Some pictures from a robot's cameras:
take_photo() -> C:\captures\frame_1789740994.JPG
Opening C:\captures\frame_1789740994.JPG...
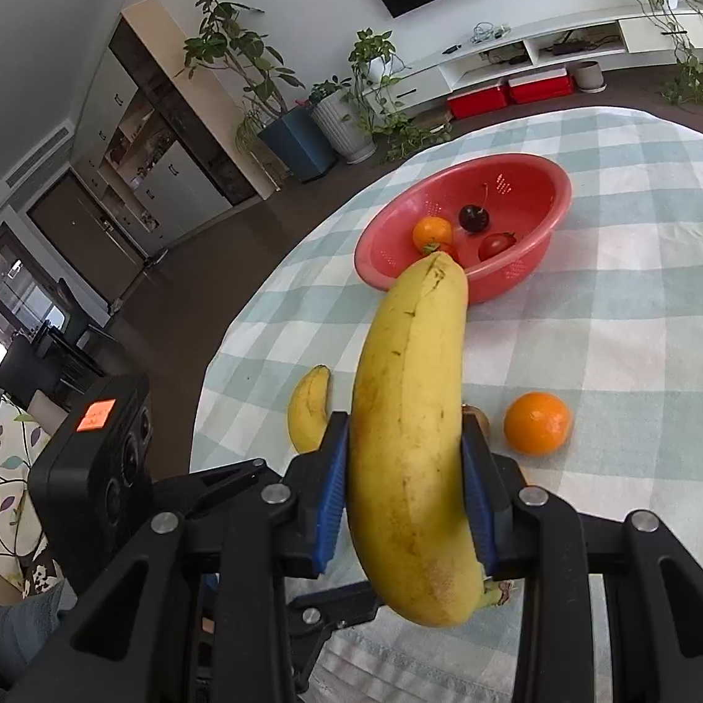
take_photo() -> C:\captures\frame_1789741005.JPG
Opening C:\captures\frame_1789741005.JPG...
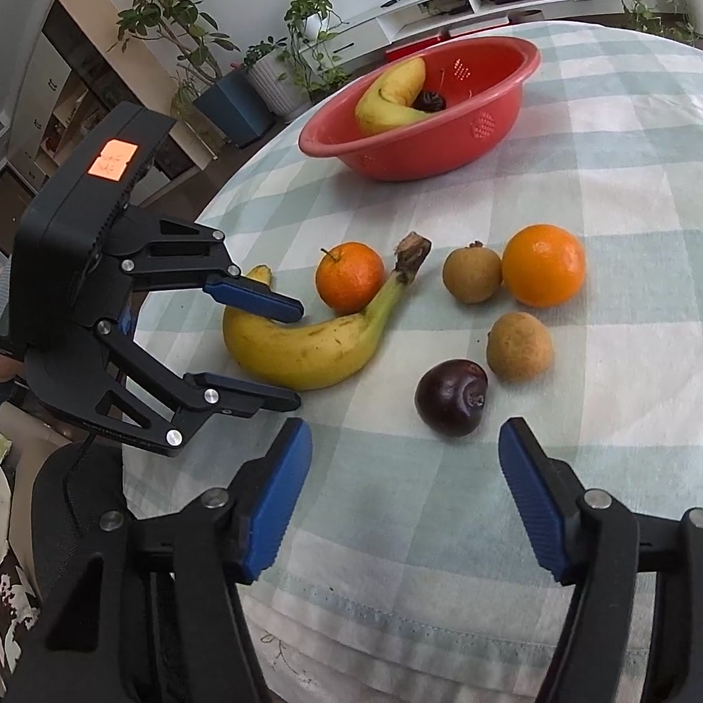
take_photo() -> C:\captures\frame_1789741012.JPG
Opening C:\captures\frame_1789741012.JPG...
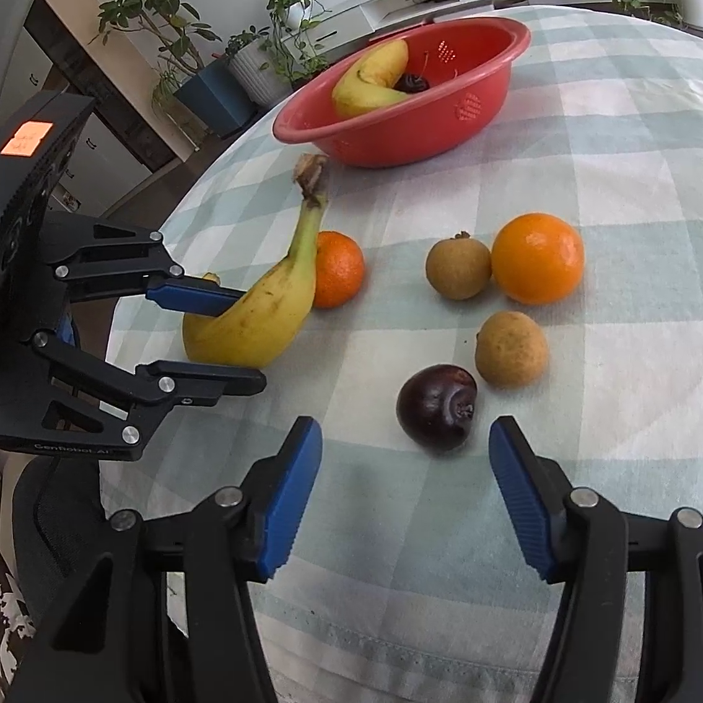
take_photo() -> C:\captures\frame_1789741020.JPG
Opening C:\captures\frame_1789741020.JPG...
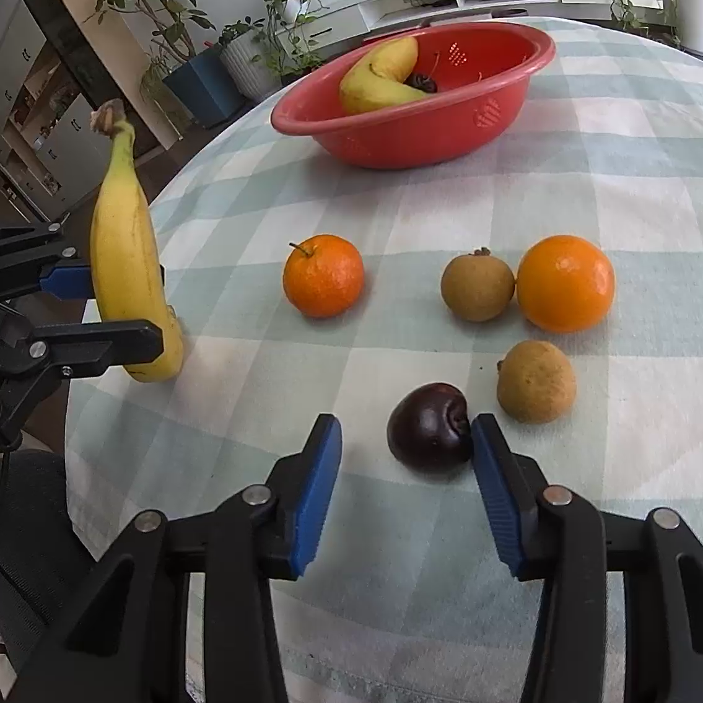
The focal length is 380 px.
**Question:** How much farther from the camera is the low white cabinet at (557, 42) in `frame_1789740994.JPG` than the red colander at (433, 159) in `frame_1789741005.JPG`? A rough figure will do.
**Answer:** 1269 millimeters

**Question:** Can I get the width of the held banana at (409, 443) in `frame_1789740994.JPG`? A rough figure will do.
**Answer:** 32 millimeters

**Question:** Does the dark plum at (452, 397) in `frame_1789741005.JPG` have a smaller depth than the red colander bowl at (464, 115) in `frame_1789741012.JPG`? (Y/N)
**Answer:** Y

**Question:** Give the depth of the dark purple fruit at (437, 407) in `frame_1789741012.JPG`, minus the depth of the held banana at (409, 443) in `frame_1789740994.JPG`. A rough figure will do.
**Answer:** 25 millimeters

